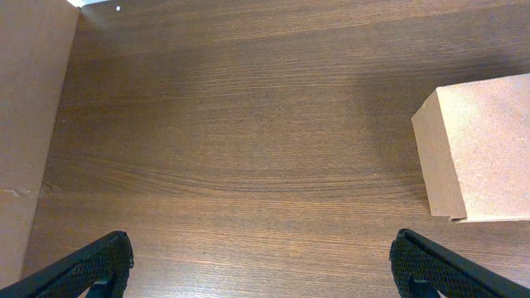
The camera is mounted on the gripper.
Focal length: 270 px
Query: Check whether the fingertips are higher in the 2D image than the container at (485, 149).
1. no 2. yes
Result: 1. no
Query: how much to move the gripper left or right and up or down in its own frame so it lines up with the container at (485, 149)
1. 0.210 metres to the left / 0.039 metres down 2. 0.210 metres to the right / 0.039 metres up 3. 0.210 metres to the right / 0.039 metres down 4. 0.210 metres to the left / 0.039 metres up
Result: 3. 0.210 metres to the right / 0.039 metres down
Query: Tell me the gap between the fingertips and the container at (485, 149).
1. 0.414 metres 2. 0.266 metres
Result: 2. 0.266 metres
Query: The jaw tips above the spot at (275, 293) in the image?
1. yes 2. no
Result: 1. yes
